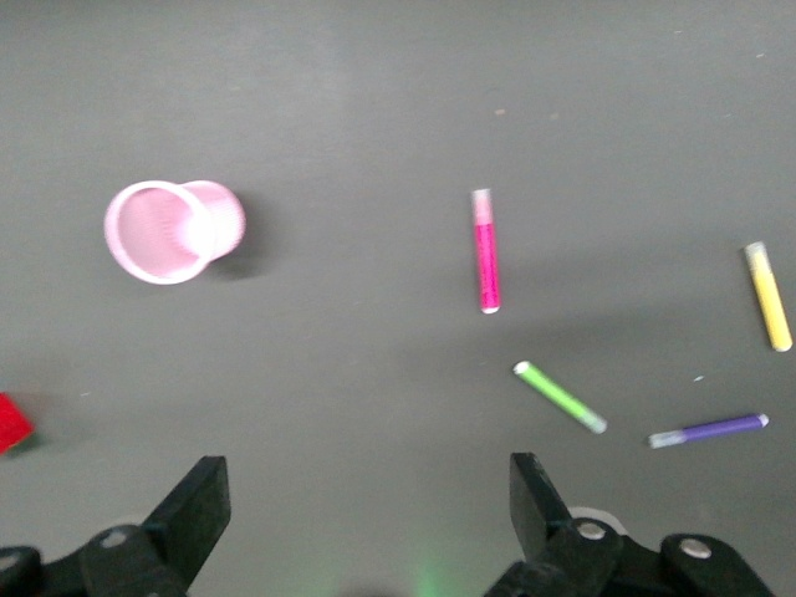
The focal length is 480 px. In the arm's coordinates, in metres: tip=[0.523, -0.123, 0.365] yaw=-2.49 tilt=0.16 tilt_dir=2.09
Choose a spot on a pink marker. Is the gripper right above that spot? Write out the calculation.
Pink marker: pixel (481, 199)
Going straight down, the gripper lands at: (399, 275)
Error right in the image ≈ 0.088 m
Error up in the image ≈ 0.080 m
Image right, in the arm's axes = (cos(yaw), sin(yaw)) = (cos(-2.49), sin(-2.49)) = (-0.795, -0.606)
Image up, in the arm's axes = (-sin(yaw), cos(yaw)) = (0.606, -0.795)
Move = error right · image right + error up · image up = 0.088 · (-0.795, -0.606) + 0.080 · (0.606, -0.795) = (-0.021, -0.117) m
New position = tip + move = (0.523, -0.123) + (-0.021, -0.117) = (0.502, -0.240) m
Distance to move = √((-0.021)² + (-0.117)²) = 0.119 m
Lined up (within 0.02 m)? 0.119 ≥ 0.02, so no
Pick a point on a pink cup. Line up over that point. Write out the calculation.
Pink cup: pixel (167, 229)
Going straight down, the gripper lands at: (399, 275)
Error right in the image ≈ -0.240 m
Error up in the image ≈ 0.056 m
Image right, in the arm's axes = (cos(yaw), sin(yaw)) = (cos(-2.49), sin(-2.49)) = (-0.795, -0.606)
Image up, in the arm's axes = (-sin(yaw), cos(yaw)) = (0.606, -0.795)
Move = error right · image right + error up · image up = -0.240 · (-0.795, -0.606) + 0.056 · (0.606, -0.795) = (0.225, 0.101) m
New position = tip + move = (0.523, -0.123) + (0.225, 0.101) = (0.748, -0.022) m
Distance to move = √(0.225² + 0.101²) = 0.247 m
Already lined up (within 0.02 m)? 0.247 ≥ 0.02, so no
